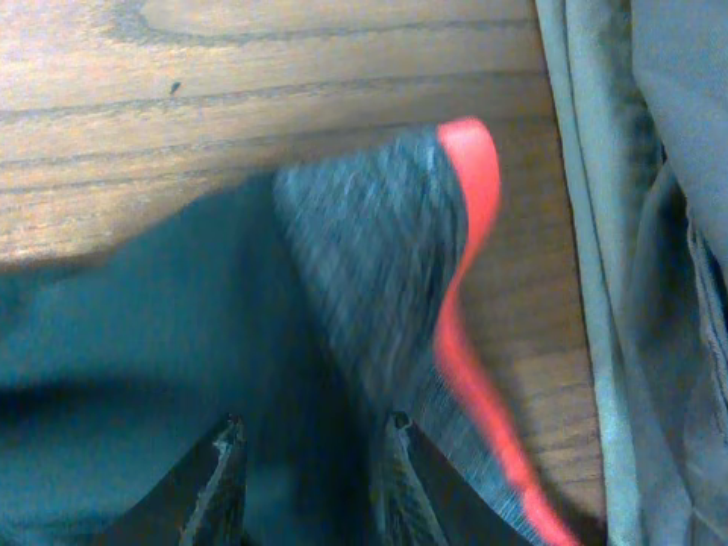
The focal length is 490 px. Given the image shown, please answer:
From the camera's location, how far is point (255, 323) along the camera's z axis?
158mm

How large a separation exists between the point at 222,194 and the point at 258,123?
29mm

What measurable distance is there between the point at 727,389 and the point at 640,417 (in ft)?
0.12

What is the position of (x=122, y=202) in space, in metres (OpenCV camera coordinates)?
(-0.088, -0.026, 0.171)

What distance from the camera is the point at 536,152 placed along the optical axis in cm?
16.5

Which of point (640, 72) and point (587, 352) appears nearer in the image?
point (640, 72)

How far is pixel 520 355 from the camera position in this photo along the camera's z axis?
0.525ft

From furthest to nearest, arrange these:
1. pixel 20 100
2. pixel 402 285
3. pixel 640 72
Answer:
pixel 20 100 > pixel 402 285 > pixel 640 72

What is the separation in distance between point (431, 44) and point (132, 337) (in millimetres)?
141

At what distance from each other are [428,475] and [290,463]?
0.310 ft

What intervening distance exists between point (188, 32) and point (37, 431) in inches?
6.01

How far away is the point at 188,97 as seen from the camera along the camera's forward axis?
0.569ft

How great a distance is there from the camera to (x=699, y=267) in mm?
105

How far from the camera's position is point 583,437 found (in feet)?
0.52

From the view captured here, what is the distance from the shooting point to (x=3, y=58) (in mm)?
179

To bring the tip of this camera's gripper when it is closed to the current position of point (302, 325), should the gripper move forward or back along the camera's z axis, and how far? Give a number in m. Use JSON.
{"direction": "forward", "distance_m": 0.063}

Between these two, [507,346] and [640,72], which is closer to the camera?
[640,72]

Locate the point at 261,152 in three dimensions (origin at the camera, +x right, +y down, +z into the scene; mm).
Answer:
(-36, -42, 170)

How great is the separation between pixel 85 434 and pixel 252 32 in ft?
0.50

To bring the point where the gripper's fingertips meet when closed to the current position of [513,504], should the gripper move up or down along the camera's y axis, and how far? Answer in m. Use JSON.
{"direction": "down", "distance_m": 0.035}

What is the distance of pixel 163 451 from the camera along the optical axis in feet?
0.51

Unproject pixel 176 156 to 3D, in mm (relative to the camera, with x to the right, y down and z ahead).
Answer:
(-68, -42, 172)

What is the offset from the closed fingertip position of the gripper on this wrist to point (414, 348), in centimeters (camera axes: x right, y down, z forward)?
(2.5, -1.1, 5.9)

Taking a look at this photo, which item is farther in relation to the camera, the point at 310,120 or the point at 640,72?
the point at 310,120

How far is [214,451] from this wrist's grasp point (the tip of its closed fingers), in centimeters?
2.6

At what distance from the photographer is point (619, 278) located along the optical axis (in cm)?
14.0

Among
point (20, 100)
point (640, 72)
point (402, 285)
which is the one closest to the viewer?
point (640, 72)
